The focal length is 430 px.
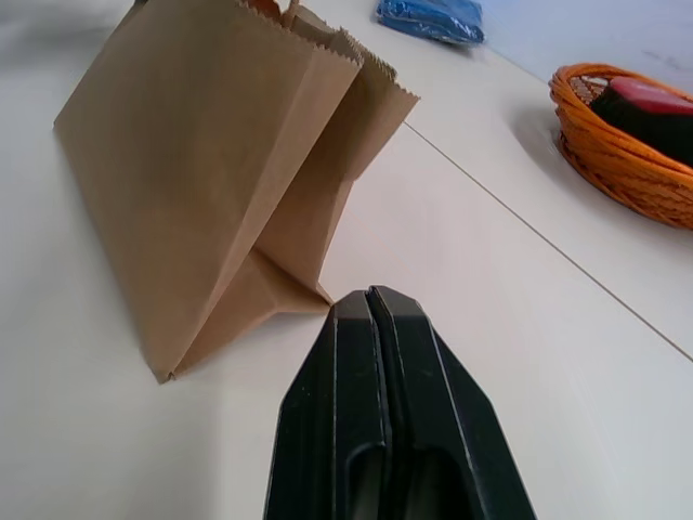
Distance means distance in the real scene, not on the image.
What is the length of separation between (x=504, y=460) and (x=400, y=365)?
0.062 feet

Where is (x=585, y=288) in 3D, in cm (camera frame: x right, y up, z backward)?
(19.5, -2.6, -34.2)

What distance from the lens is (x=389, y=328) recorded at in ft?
0.241

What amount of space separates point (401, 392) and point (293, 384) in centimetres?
1.6

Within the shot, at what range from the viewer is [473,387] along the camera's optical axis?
65mm

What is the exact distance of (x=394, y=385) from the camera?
0.064 meters

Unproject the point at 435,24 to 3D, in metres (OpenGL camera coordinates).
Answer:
(0.138, 0.342, -0.629)

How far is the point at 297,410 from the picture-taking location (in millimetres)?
62

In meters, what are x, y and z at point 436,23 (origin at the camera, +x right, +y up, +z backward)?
(0.139, 0.342, -0.627)

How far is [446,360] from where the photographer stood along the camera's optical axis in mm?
68

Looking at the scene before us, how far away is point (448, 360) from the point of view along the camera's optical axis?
0.225 feet

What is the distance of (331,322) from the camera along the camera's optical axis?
76mm

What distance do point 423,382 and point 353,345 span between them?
0.013 m

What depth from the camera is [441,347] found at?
0.071 m

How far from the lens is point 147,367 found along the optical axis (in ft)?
0.606
